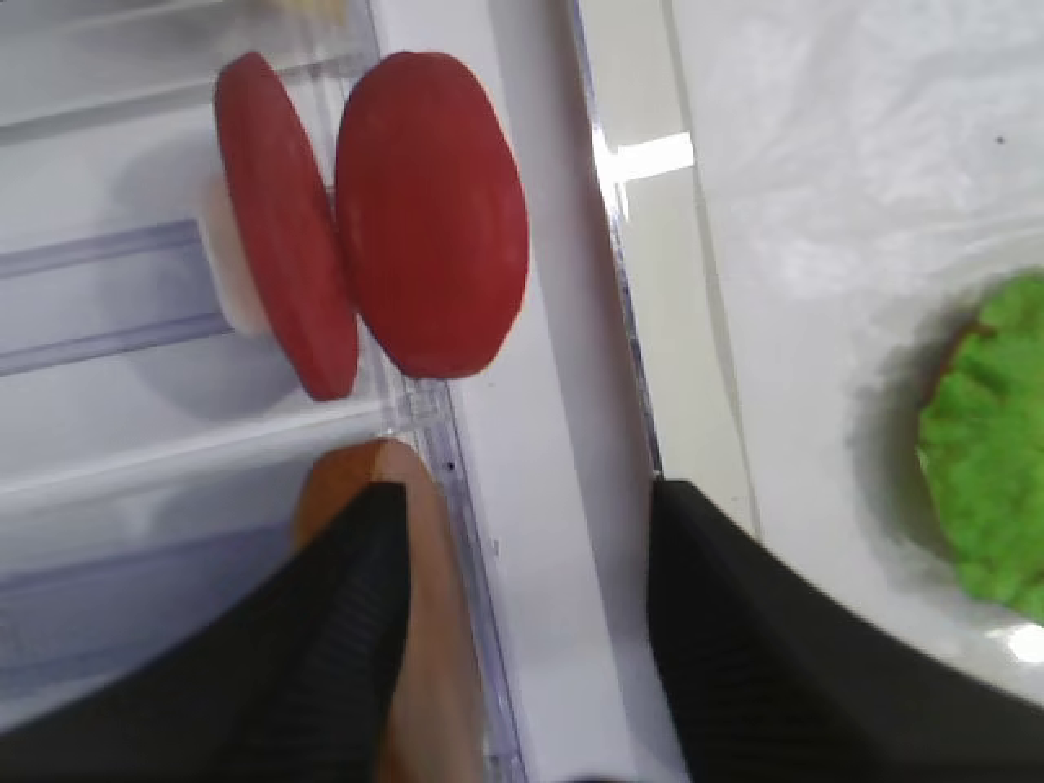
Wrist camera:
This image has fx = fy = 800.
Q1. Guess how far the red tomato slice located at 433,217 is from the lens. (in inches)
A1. 7.1 inches

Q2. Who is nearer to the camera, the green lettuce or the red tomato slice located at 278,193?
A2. the red tomato slice

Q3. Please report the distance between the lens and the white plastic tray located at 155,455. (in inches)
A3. 9.9 inches

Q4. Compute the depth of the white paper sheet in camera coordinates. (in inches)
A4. 9.8 inches

